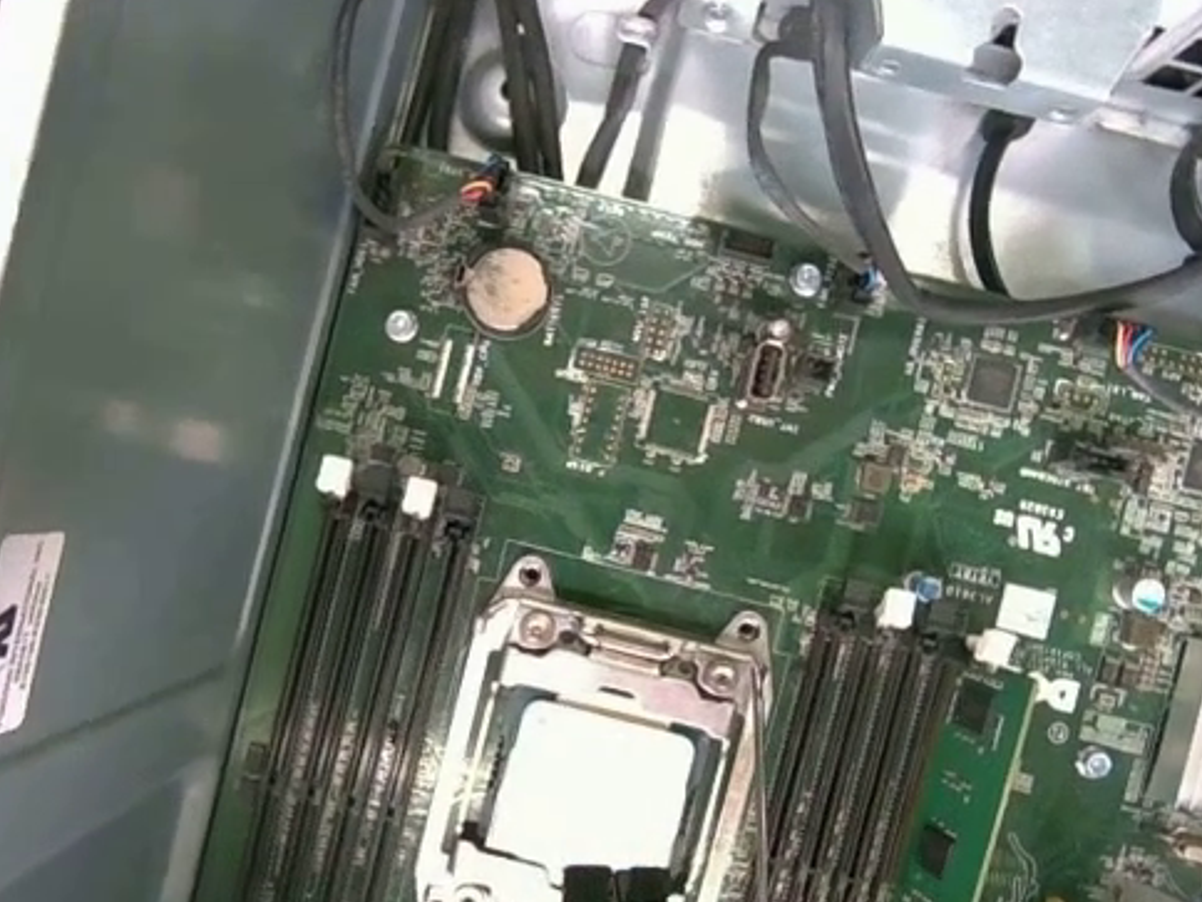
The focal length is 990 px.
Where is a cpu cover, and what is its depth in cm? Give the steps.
Position in the image: (617, 652)
Edges: (445, 746), (747, 817)
Apparent size = √((747 - 445)² + (817 - 746)²) = 310 px
Physical size ≈ 7.7 cm
Distance from the camera = focal length · physical size / apparent size = 990 · 7.7 / 310 = 24.6 cm
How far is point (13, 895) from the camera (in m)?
0.16
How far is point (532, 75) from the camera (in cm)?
25.2
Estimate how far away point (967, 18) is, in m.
0.16
